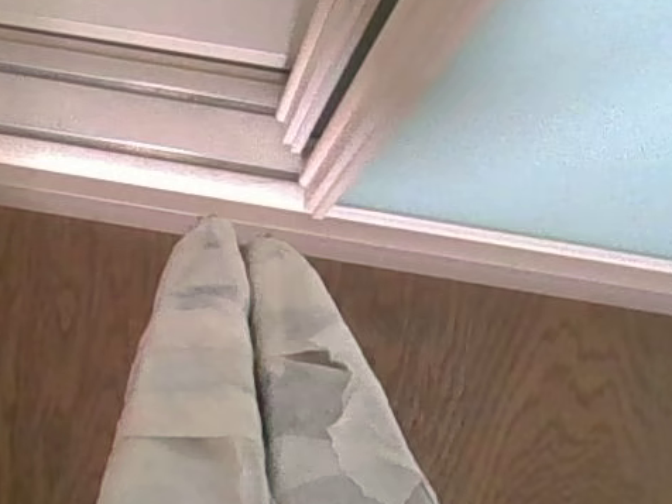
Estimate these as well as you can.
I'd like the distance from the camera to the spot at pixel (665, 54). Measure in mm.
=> 359 mm
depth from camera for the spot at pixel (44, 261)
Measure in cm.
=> 62.3 cm
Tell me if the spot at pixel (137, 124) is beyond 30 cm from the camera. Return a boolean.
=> true
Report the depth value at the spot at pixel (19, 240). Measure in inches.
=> 24.5 in
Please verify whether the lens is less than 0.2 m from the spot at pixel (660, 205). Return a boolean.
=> false
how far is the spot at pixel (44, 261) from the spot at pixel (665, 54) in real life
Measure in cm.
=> 42.7 cm
